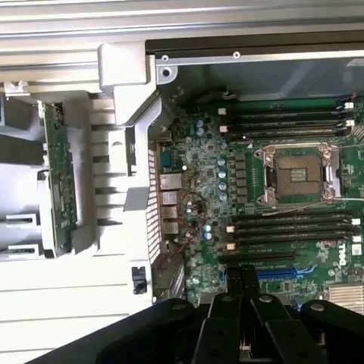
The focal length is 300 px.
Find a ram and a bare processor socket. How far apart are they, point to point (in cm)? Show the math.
Ram: at (58, 182), depth ≈ 31.3 cm
Bare processor socket: at (297, 174), depth ≈ 35.8 cm
Gap in the image plane ≈ 26.4 cm
Depth gap = 35.8 − 31.3 = 4.5 cm
Total distance = √(gap in the image plane² + depth gap²) = √(26.4² + 4.5²) = 26.8 cm
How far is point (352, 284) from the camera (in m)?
0.360
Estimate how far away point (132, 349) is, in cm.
8.3
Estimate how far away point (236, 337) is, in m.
0.080
